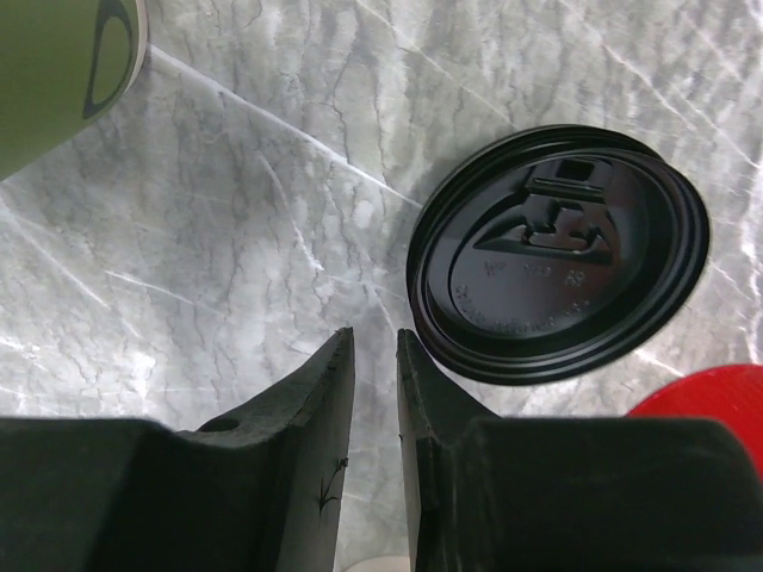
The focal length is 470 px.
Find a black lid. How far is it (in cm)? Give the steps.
Pixel: (560, 247)
Edge pixels: (412, 308), (698, 194)
Span in the image = sqrt((698 - 412)**2 + (308 - 194)**2) = 308 px
Real span ~ 9.3 cm
Distance = focal length * real span / span in the image = 470 * 9.3 / 308 = 14.2 cm
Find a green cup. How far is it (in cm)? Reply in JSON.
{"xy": [73, 54], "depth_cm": 8.5}
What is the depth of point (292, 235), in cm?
16.5
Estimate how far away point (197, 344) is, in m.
0.184
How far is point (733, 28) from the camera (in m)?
0.143
